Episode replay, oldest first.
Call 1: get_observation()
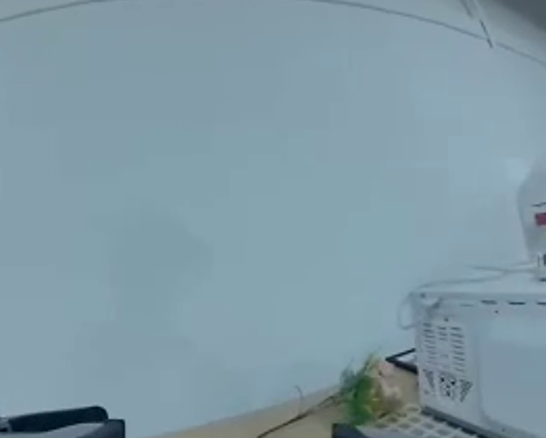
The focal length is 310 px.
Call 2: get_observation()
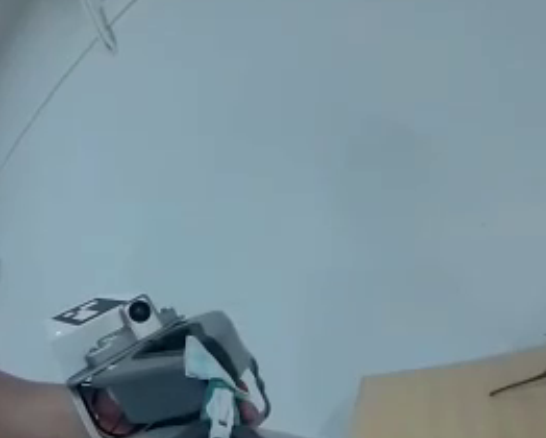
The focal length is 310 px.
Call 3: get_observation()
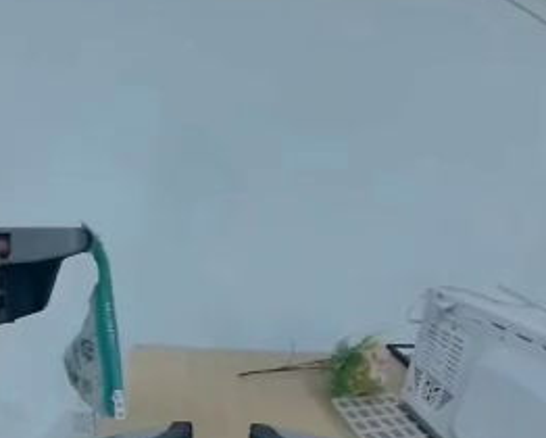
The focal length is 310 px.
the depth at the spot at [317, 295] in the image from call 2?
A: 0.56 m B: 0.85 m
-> B
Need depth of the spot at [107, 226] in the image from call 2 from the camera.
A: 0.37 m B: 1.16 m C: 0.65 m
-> B
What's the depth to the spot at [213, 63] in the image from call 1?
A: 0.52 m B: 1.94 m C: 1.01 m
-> C
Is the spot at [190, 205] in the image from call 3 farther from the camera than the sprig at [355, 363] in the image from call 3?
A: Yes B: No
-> A
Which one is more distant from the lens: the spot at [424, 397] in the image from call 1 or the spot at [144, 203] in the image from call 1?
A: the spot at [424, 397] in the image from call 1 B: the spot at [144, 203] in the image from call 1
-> B
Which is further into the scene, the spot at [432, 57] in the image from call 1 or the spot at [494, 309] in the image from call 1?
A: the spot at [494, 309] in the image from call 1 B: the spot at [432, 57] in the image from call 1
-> B
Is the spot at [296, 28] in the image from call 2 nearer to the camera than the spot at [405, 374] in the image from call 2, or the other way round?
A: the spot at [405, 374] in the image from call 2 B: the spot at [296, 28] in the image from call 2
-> A
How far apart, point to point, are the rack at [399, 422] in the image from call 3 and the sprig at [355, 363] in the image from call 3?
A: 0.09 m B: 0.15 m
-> B
